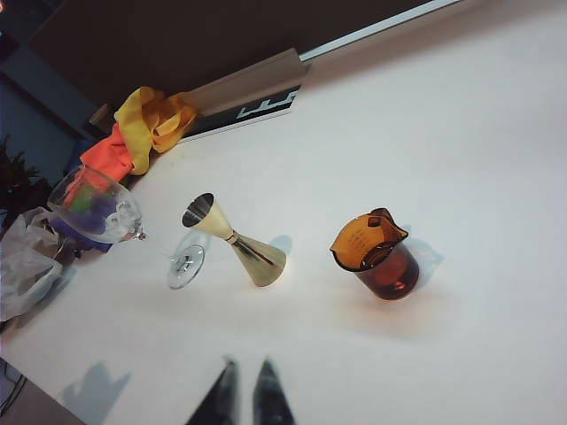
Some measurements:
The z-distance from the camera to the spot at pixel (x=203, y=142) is eighty-seven centimetres.
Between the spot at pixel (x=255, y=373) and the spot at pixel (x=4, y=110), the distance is three hundred forty-five centimetres.
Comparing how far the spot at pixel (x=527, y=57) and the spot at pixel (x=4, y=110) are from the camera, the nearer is the spot at pixel (x=527, y=57).
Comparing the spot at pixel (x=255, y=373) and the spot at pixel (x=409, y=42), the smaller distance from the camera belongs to the spot at pixel (x=255, y=373).
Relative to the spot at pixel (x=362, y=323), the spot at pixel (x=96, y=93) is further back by seventy-seven centimetres.
